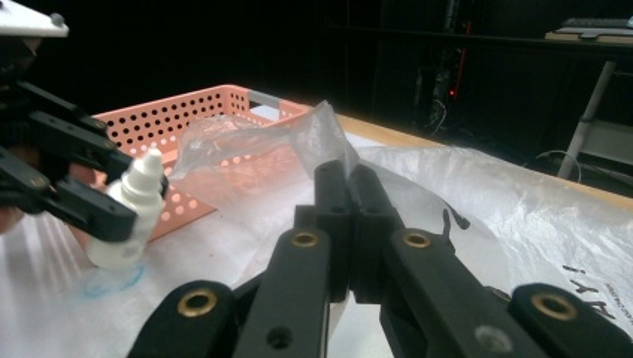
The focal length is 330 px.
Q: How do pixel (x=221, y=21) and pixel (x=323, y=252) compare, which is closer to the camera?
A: Pixel (x=323, y=252).
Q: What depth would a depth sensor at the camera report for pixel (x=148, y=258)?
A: 30.6 cm.
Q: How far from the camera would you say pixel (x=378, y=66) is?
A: 164.7 cm.
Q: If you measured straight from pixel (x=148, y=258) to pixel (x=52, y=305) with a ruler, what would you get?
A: 7.6 cm.
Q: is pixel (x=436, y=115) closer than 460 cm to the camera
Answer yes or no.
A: Yes.
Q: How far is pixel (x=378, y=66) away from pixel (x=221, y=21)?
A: 85.5 cm.
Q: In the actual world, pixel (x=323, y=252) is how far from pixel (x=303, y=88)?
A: 144.9 cm.
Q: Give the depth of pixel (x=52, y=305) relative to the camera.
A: 26.4 cm.
